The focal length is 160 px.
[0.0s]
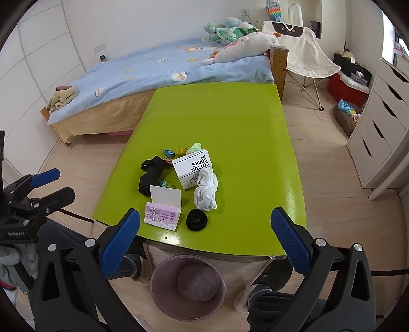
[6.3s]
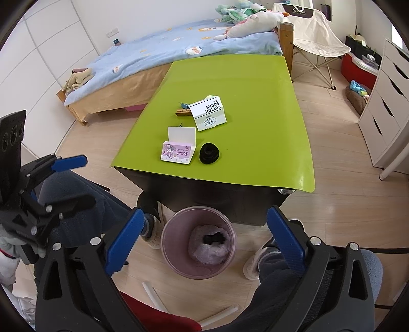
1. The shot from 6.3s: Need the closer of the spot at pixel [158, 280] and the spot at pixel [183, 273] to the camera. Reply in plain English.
The spot at pixel [183, 273], by the look of it.
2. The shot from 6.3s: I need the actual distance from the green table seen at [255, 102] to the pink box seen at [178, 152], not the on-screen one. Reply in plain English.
~9.0 in
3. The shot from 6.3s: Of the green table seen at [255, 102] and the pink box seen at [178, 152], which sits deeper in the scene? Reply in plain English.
The green table is further.
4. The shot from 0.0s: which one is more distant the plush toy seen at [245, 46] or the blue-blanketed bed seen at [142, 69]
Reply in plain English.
It's the blue-blanketed bed.
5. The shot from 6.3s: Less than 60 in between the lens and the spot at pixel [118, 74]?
yes
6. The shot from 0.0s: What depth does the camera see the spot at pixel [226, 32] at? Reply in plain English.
Roughly 35.5 in.
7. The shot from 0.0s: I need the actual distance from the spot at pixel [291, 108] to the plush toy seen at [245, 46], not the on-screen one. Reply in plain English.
Estimated: 27.9 in.
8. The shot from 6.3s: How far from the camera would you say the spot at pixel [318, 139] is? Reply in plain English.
The spot at pixel [318, 139] sits about 26.7 in away.
